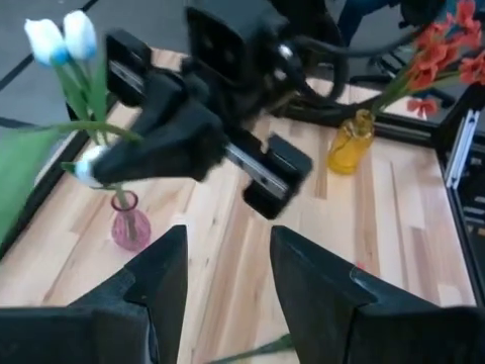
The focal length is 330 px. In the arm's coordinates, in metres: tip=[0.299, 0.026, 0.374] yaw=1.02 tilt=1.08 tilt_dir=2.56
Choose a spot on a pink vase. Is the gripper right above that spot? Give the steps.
Pink vase: at (131, 225)
Going straight down, the gripper lands: below the picture
Error right in the picture ≈ -0.090 m
Error up in the picture ≈ 0.218 m
Picture right, in the arm's axes = (cos(yaw), sin(yaw)) = (cos(1.02), sin(1.02)) = (0.523, 0.852)
Picture up, in the arm's axes = (-sin(yaw), cos(yaw)) = (-0.852, 0.523)
Move = error right · picture right + error up · picture up = -0.090 · (0.523, 0.852) + 0.218 · (-0.852, 0.523) = (-0.233, 0.037) m
New position = tip + move = (0.299, 0.026) + (-0.233, 0.037) = (0.066, 0.063) m
Distance to move = √((-0.233)² + 0.037²) = 0.236 m
Lined up (within 0.02 m)? 0.236 ≥ 0.02, so no
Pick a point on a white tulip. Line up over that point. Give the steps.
White tulip: at (46, 43)
Going straight down, the gripper lands: below the picture
Error right in the picture ≈ -0.158 m
Error up in the picture ≈ 0.256 m
Picture right, in the arm's axes = (cos(yaw), sin(yaw)) = (cos(1.02), sin(1.02)) = (0.523, 0.852)
Picture up, in the arm's axes = (-sin(yaw), cos(yaw)) = (-0.852, 0.523)
Move = error right · picture right + error up · picture up = -0.158 · (0.523, 0.852) + 0.256 · (-0.852, 0.523) = (-0.301, -0.001) m
New position = tip + move = (0.299, 0.026) + (-0.301, -0.001) = (-0.002, 0.025) m
Distance to move = √((-0.301)² + (-0.001)²) = 0.301 m
Lined up to begin with (within 0.02 m)? 0.301 ≥ 0.02, so no
